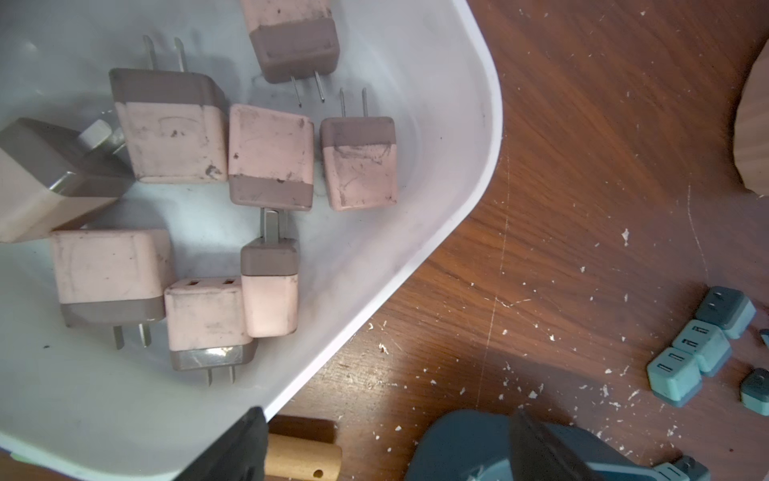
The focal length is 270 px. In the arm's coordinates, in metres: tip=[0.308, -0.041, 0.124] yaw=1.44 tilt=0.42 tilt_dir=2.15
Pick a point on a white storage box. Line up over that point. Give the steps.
White storage box: at (102, 415)
Going straight down, the gripper lands at: (338, 300)
Offset right in the picture ≈ -0.118 m
Offset up in the picture ≈ -0.026 m
Picture right, in the arm's axes = (cos(yaw), sin(yaw)) = (cos(1.44), sin(1.44)) = (0.130, 0.991)
Picture up, in the arm's axes = (-sin(yaw), cos(yaw)) = (-0.991, 0.130)
Move = offset right · picture right + offset up · picture up = -0.118 · (0.130, 0.991) + (-0.026) · (-0.991, 0.130) = (0.010, -0.120) m
New position = tip + move = (0.308, -0.041) + (0.010, -0.120) = (0.318, -0.161) m
Distance to move = √(0.010² + (-0.120)²) = 0.120 m
Lined up already (within 0.02 m)? 0.120 ≥ 0.02, so no
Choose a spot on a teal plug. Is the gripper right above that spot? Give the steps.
Teal plug: at (674, 374)
Going straight down, the gripper lands at: (338, 300)
Offset right in the picture ≈ 0.345 m
Offset up in the picture ≈ -0.107 m
Picture right, in the arm's axes = (cos(yaw), sin(yaw)) = (cos(1.44), sin(1.44)) = (0.130, 0.991)
Picture up, in the arm's axes = (-sin(yaw), cos(yaw)) = (-0.991, 0.130)
Move = offset right · picture right + offset up · picture up = 0.345 · (0.130, 0.991) + (-0.107) · (-0.991, 0.130) = (0.151, 0.328) m
New position = tip + move = (0.308, -0.041) + (0.151, 0.328) = (0.459, 0.287) m
Distance to move = √(0.151² + 0.328²) = 0.361 m
Lined up (within 0.02 m)? 0.361 ≥ 0.02, so no
